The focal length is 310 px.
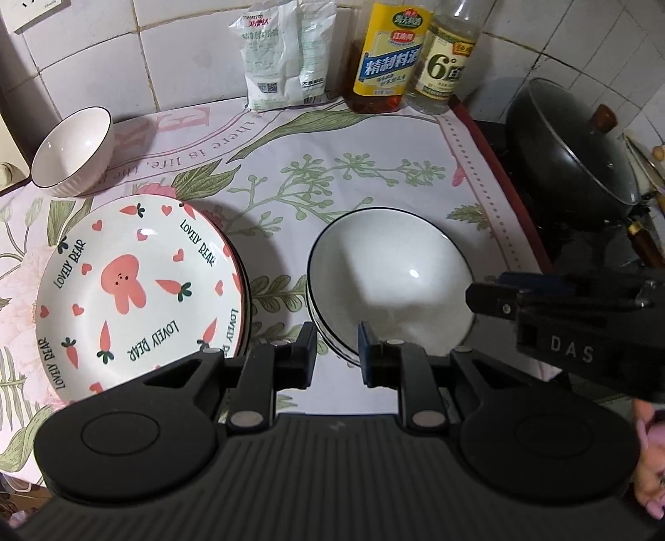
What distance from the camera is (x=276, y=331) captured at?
251 millimetres

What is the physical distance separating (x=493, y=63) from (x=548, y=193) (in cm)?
23.4

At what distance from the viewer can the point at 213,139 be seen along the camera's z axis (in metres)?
0.323

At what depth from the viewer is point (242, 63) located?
316mm

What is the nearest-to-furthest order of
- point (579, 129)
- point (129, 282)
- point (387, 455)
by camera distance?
point (387, 455), point (129, 282), point (579, 129)

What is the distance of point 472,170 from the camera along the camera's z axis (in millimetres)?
368

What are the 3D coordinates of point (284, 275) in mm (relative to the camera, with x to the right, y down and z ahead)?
(-45, 16, 272)

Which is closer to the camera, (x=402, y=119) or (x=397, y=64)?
(x=397, y=64)

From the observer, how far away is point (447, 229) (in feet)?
1.049

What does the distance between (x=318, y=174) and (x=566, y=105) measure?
0.423 m

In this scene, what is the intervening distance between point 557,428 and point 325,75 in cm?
38.5

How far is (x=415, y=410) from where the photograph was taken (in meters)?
0.063

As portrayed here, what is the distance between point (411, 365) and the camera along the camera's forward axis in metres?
0.088

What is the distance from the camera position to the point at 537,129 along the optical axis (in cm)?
31.3

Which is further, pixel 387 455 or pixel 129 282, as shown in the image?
pixel 129 282

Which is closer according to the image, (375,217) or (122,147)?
(375,217)

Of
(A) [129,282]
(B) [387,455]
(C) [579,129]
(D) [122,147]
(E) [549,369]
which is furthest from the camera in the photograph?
(C) [579,129]

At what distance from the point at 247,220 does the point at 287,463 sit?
0.861ft

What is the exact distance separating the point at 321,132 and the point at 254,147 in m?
0.080

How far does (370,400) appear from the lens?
239mm

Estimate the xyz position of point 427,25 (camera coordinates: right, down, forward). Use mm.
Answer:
(102, -258, 263)

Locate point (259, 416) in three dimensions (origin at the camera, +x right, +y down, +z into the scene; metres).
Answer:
(-0.017, 0.036, 0.062)

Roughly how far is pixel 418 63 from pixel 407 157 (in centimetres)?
13.7
